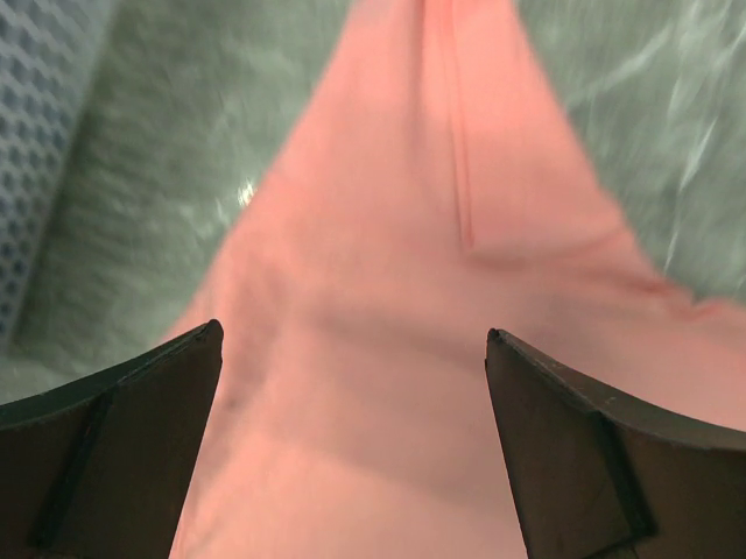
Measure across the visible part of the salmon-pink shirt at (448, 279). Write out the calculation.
Actual size ≈ 22.3 cm
Edge pixels: (205, 279), (667, 279)
Size in pixels = 667 - 205 = 462 px
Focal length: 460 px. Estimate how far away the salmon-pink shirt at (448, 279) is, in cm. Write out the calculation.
Distance = focal length × actual size / size in pixels = 460 × 22.3 / 462 = 22.2 cm
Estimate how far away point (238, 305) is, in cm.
22.9
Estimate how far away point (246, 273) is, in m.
0.227
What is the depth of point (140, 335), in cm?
23.4
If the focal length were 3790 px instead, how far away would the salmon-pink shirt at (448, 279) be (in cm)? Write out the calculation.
Distance = focal length × actual size / size in pixels = 3790 × 22.3 / 462 = 182.9 cm
